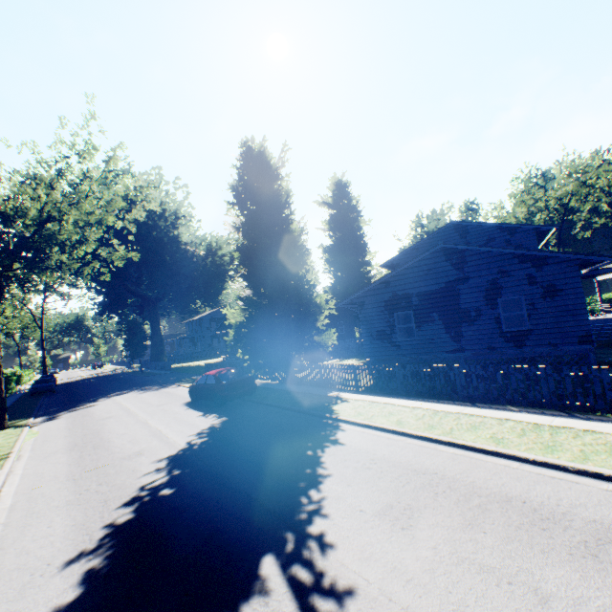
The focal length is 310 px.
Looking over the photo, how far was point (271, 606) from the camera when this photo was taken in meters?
3.70

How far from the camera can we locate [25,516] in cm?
671

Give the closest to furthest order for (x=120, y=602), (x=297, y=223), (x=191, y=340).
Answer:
(x=120, y=602) < (x=297, y=223) < (x=191, y=340)

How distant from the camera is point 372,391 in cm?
1363

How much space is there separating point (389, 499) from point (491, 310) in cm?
1234

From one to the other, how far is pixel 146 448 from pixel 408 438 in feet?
27.4

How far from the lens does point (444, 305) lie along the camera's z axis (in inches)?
626

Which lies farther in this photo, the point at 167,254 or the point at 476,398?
the point at 167,254

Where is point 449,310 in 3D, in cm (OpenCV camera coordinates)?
(741, 22, 1576)

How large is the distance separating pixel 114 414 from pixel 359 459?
1507cm

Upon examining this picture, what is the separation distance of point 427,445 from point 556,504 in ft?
9.74

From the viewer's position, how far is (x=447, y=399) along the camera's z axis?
11.0 meters

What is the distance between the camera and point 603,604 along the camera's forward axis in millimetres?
3205

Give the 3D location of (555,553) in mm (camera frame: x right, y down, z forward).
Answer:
(3201, 3176, 3932)

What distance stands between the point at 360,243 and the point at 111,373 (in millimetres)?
46139

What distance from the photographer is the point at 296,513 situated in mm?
5484

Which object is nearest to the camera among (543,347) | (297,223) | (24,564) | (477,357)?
(24,564)

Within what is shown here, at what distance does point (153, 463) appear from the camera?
28.9 feet

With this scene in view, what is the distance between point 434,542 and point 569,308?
1353cm

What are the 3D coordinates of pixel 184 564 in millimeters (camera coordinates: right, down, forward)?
(-1830, 3883, 4594)

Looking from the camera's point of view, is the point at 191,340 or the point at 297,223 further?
the point at 191,340

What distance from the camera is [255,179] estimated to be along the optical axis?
19.5m

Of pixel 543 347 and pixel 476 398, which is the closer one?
pixel 476 398
